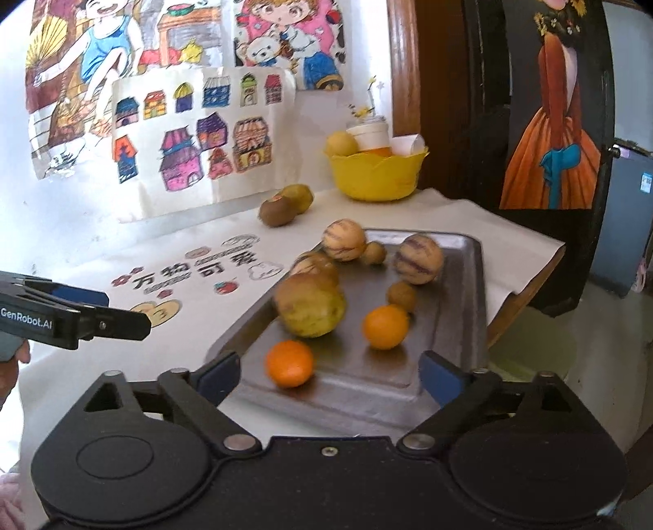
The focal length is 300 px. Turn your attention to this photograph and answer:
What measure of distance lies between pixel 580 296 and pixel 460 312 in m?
1.442

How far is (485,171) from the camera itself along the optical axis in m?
0.735

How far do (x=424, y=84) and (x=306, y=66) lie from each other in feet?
0.825

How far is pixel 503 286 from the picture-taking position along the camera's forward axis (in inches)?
11.76

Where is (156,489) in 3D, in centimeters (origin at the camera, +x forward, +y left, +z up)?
(3.8, 3.0, -3.6)

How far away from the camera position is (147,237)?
0.476 m

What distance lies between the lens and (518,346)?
22.08 inches

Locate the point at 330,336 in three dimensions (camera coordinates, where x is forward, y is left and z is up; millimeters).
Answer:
(252, -1, -46)

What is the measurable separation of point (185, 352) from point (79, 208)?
378mm

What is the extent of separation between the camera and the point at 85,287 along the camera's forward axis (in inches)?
13.63

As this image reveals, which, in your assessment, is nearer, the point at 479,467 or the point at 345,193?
the point at 479,467

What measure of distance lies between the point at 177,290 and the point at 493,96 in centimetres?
85.4

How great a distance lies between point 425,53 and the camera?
0.498 meters

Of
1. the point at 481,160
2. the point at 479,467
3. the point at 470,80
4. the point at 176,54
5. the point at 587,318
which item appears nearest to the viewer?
the point at 479,467

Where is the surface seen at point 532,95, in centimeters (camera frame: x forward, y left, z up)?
(62.9, -60.3, 55.3)

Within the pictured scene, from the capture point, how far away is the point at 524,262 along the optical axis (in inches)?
13.81

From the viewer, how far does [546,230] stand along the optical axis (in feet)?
2.919

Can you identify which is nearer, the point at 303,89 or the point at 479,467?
the point at 479,467

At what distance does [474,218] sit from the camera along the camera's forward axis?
486 mm

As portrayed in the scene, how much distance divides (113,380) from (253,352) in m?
0.175

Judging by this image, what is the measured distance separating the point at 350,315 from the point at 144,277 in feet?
0.941

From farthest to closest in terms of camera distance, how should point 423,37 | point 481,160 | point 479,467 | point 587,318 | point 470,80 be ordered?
point 587,318 → point 481,160 → point 470,80 → point 423,37 → point 479,467
